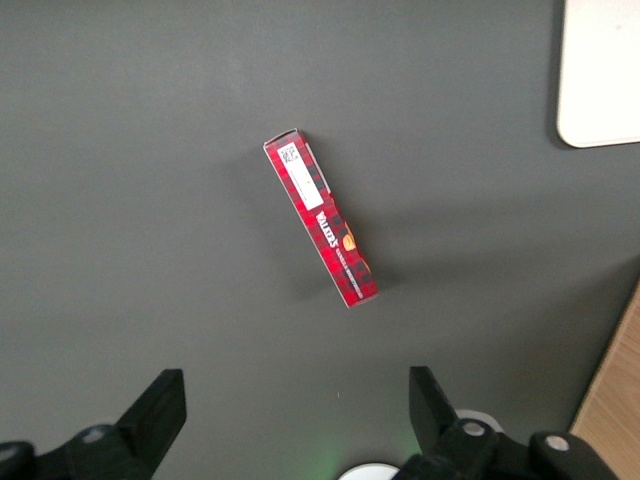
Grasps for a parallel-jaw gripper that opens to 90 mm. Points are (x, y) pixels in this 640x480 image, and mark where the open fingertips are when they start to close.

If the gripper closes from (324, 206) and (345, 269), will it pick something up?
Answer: No

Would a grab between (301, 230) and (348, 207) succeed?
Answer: Yes

